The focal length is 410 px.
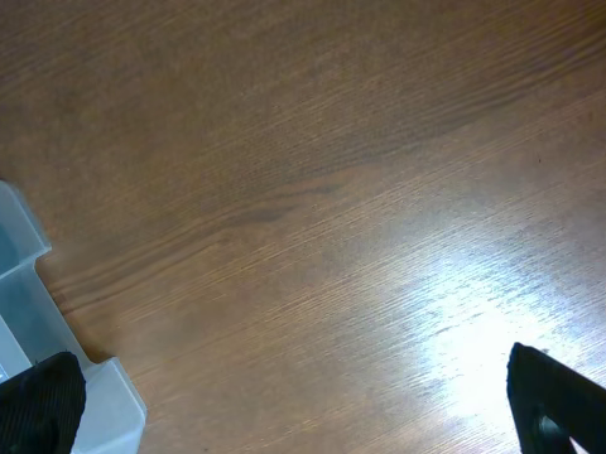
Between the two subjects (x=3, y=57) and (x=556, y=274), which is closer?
(x=3, y=57)

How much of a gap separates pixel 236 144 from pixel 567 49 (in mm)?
273

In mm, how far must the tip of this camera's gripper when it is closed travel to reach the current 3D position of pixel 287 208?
241

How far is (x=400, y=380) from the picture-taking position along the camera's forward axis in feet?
1.187

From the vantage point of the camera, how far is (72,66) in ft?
0.981

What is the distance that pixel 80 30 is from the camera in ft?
0.972

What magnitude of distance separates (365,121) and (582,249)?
0.711 feet

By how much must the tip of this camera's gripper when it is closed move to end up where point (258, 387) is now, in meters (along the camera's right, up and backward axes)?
(-0.033, -0.104, -0.255)

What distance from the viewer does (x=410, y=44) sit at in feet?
1.059

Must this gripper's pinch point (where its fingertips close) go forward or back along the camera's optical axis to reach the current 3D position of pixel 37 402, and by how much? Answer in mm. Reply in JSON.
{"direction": "back", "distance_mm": 18}

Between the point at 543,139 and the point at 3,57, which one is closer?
the point at 3,57

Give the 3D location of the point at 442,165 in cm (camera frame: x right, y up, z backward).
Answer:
(11.2, 5.0, -33.9)

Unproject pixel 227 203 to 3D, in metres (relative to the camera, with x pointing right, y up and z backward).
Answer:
(-0.061, 0.019, -0.325)

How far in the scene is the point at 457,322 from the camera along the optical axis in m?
0.359

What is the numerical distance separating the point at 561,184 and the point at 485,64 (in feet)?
0.387

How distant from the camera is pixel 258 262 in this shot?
334mm

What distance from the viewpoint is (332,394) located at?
1.172 ft

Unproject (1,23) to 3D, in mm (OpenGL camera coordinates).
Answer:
(-225, 153, -290)

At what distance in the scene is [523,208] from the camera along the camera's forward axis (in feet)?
1.150

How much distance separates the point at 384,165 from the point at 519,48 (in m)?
0.140

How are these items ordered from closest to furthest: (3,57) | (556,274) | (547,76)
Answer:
(3,57) < (547,76) < (556,274)

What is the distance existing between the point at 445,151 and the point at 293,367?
0.219m

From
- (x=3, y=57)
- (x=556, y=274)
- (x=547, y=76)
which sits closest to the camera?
(x=3, y=57)

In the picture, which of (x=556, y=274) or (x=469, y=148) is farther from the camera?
(x=556, y=274)

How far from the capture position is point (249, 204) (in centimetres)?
32.7

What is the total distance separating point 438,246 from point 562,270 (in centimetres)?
11.2

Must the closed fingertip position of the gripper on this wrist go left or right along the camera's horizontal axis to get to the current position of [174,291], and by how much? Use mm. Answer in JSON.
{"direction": "left", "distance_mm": 99}
